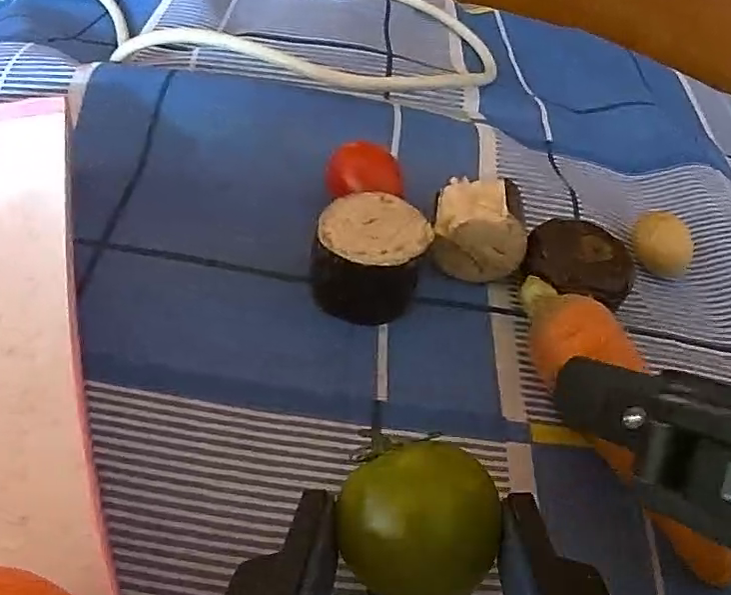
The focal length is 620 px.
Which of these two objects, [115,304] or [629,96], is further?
[629,96]

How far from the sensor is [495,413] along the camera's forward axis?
0.565 feet

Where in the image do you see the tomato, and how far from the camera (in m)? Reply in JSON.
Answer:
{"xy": [420, 536], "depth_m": 0.102}

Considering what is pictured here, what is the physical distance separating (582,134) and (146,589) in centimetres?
27.2

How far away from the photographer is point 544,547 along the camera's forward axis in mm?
94

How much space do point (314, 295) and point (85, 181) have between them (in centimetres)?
9.9

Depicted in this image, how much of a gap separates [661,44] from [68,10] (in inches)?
15.84

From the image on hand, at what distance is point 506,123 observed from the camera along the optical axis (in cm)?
27.6

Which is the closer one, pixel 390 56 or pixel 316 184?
pixel 316 184

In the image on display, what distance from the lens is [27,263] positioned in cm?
17.1

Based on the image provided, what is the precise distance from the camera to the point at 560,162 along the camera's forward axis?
0.27 meters

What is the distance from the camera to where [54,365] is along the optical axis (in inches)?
5.91

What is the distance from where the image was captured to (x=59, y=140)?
0.571 ft

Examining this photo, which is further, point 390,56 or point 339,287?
point 390,56

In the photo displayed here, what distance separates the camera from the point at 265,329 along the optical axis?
0.18 metres

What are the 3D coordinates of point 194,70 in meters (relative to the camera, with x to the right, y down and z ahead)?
(-0.072, -0.095, 0.237)

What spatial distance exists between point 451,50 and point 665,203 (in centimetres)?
14.0

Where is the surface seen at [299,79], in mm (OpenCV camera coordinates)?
(-29, -91, 245)
